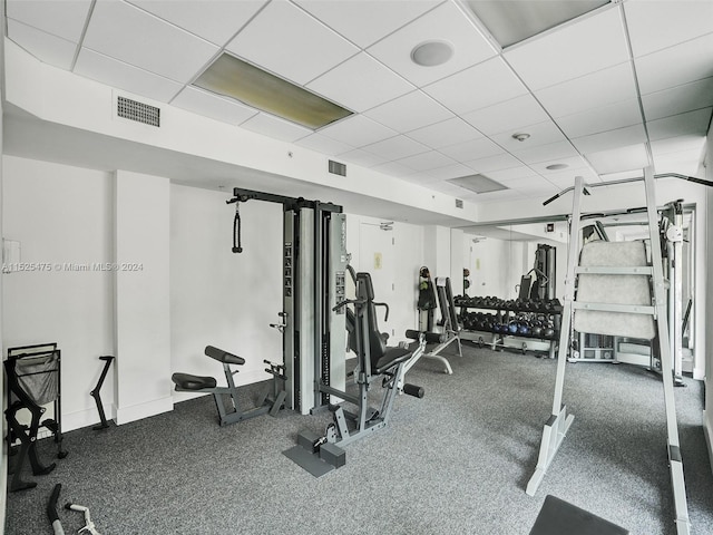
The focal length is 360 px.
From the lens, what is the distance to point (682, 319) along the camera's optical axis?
15.3 ft

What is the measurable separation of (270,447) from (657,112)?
401 cm

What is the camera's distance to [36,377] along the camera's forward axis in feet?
8.43

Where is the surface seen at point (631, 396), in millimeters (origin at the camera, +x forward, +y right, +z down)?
(3947, 3009, 1410)

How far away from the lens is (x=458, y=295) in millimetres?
7047

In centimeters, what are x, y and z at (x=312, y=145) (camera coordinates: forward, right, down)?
(359, -44, -122)

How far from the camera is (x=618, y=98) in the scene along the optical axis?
2.62 m

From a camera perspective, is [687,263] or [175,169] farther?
[687,263]

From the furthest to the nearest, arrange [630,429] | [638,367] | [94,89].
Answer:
[638,367] → [630,429] → [94,89]

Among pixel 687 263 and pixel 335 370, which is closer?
pixel 335 370

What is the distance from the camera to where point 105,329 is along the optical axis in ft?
11.0

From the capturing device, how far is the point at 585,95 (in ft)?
8.48

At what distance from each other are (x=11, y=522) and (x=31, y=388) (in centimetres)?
87

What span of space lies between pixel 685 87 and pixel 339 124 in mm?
2472

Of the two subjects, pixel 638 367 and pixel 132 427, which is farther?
pixel 638 367

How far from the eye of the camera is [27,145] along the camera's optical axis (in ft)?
8.64

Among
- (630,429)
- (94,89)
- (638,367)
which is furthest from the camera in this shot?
(638,367)

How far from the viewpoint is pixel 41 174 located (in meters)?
3.00

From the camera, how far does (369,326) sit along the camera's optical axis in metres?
3.22

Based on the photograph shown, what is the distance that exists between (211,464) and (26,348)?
1.68 m

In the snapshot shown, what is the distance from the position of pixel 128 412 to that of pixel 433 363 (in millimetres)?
3783

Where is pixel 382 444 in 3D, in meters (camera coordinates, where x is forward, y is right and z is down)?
(2.86, 0.21, 1.40)

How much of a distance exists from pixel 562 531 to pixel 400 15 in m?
2.19
